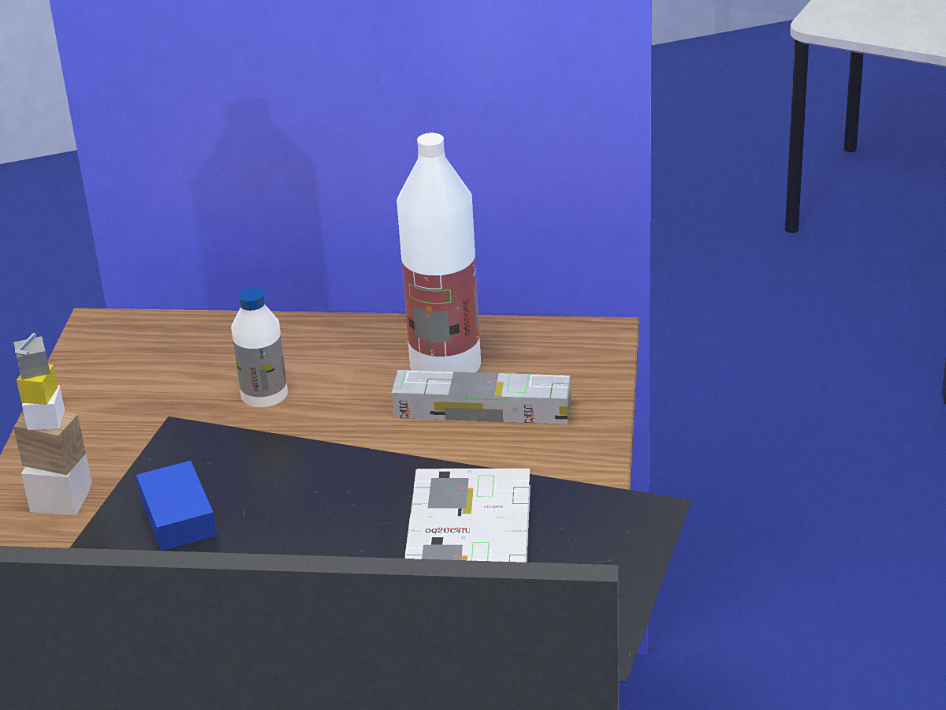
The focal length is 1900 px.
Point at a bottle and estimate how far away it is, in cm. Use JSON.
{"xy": [258, 351], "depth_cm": 224.4}
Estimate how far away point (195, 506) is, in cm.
207.9
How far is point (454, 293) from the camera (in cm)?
224.3
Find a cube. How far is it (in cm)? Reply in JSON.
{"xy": [45, 413], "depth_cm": 207.0}
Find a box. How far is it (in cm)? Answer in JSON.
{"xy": [482, 397], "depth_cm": 222.4}
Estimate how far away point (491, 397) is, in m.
2.22
